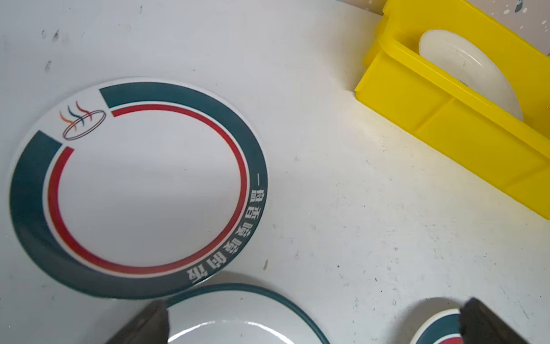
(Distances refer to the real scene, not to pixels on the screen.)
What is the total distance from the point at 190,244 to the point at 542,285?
0.41 metres

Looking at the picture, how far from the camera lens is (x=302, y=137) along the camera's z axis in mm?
335

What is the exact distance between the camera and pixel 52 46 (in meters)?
0.30

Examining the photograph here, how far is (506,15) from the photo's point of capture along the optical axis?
0.54m

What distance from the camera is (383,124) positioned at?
1.256 feet

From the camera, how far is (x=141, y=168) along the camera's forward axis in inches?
10.48

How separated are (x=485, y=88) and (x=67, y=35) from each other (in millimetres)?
565

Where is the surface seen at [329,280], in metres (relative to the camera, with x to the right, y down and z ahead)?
(0.051, 0.089, 0.271)

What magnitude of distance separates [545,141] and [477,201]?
0.10 meters

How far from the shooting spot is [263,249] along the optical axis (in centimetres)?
26.8

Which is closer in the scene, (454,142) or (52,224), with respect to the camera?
(52,224)

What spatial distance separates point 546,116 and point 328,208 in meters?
0.48

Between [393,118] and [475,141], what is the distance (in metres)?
0.10

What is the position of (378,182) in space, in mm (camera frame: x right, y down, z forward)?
(121, 11, 335)

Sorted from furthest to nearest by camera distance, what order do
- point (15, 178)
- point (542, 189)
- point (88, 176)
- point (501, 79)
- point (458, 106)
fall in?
point (501, 79)
point (542, 189)
point (458, 106)
point (88, 176)
point (15, 178)

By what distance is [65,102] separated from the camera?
0.26m

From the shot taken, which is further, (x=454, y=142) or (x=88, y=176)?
(x=454, y=142)

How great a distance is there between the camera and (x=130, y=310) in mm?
225

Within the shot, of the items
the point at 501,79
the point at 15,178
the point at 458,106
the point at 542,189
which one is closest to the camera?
the point at 15,178

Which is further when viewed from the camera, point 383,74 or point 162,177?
point 383,74

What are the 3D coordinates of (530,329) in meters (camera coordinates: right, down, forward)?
(0.277, 0.158, 0.304)

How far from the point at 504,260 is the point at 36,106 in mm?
498

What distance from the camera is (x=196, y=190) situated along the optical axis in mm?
271
